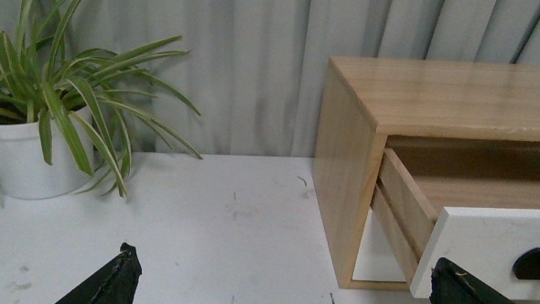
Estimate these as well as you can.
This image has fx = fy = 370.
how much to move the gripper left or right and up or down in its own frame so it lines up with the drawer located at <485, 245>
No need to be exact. Right 150 mm, down 91 mm
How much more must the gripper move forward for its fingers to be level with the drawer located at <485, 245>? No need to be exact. 109 mm
